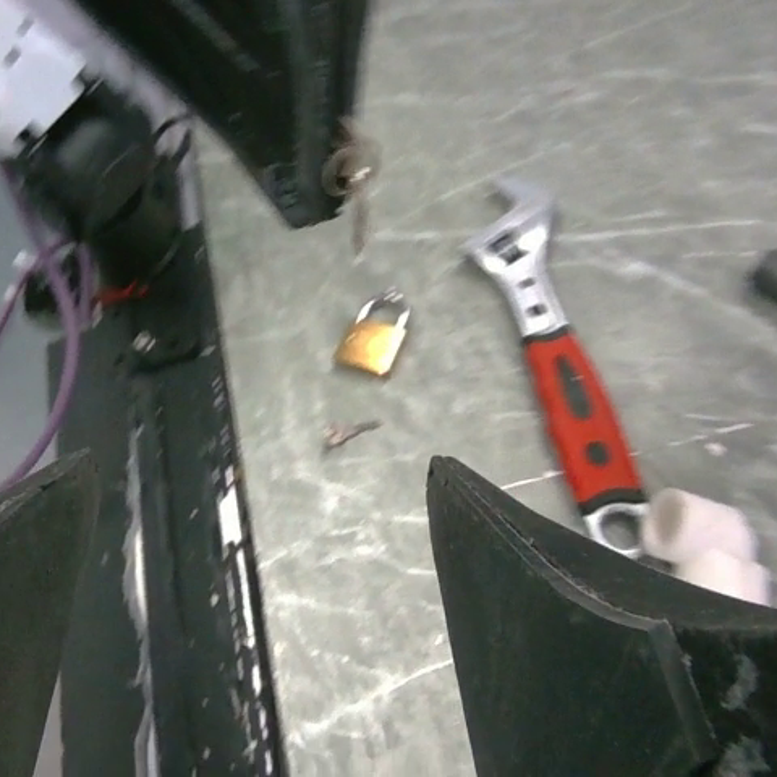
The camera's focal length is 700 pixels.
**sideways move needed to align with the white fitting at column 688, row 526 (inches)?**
7.3 inches to the right

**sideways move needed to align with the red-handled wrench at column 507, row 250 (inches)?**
5.7 inches to the right

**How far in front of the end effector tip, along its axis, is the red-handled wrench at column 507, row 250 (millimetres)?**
Approximately 267 millimetres

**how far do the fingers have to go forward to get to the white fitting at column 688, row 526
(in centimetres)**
Approximately 7.2 centimetres

